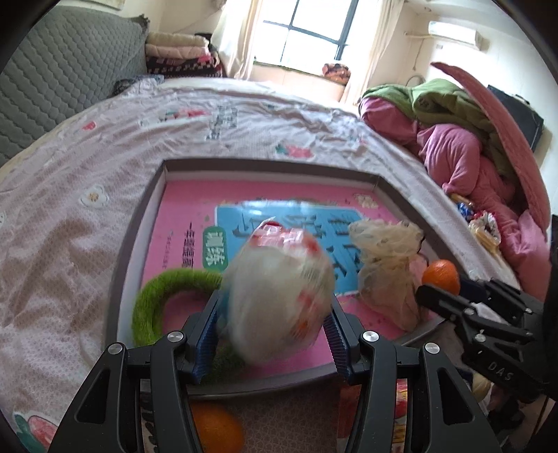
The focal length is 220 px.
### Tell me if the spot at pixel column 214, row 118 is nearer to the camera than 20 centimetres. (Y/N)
N

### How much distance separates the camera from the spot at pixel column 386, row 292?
14.2 centimetres

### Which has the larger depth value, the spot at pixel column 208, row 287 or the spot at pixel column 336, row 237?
the spot at pixel column 336, row 237

